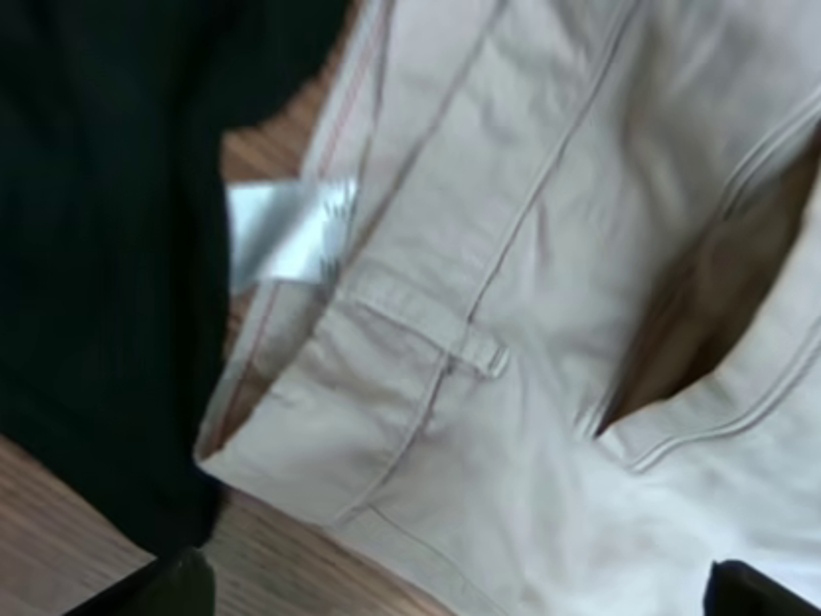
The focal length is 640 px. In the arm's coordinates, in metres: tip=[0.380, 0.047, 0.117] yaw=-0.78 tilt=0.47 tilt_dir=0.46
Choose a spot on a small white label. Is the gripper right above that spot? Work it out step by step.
Small white label: pixel (289, 231)
Where the gripper would land: (402, 450)
Gap right in the image ≈ -0.038 m
Gap up in the image ≈ 0.074 m
Image right, in the arm's axes = (cos(yaw), sin(yaw)) = (cos(-0.78), sin(-0.78)) = (0.711, -0.703)
Image up, in the arm's axes = (-sin(yaw), cos(yaw)) = (0.703, 0.711)
Move = gap right × image right + gap up × image up = -0.038 × (0.711, -0.703) + 0.074 × (0.703, 0.711) = (0.025, 0.079) m
Goal = tip + move = (0.380, 0.047) + (0.025, 0.079) = (0.405, 0.126) m
Distance to move = √(0.025² + 0.079²) = 0.083 m
Lined up (within 0.02 m)? 0.083 ≥ 0.02, so no
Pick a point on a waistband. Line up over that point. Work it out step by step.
Waistband: pixel (8, 218)
Where the gripper would land: (402, 450)
Gap right in the image ≈ -0.116 m
Gap up in the image ≈ 0.073 m
Image right, in the arm's axes = (cos(yaw), sin(yaw)) = (cos(-0.78), sin(-0.78)) = (0.711, -0.703)
Image up, in the arm's axes = (-sin(yaw), cos(yaw)) = (0.703, 0.711)
Move = gap right × image right + gap up × image up = -0.116 × (0.711, -0.703) + 0.073 × (0.703, 0.711) = (-0.031, 0.133) m
Goal = tip + move = (0.380, 0.047) + (-0.031, 0.133) = (0.349, 0.180) m
Distance to move = √((-0.031)² + 0.133²) = 0.137 m
Lined up before the move (within 0.02 m)? 0.137 ≥ 0.02, so no
